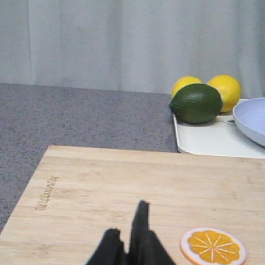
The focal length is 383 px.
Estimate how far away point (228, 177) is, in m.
0.47
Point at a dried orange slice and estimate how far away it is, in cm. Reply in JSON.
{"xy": [213, 248], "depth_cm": 34.5}
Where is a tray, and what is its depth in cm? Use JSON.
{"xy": [212, 140], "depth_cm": 60.4}
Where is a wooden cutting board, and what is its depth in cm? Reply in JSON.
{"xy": [118, 195], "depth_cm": 42.2}
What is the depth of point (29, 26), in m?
0.76
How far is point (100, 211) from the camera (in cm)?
39.4
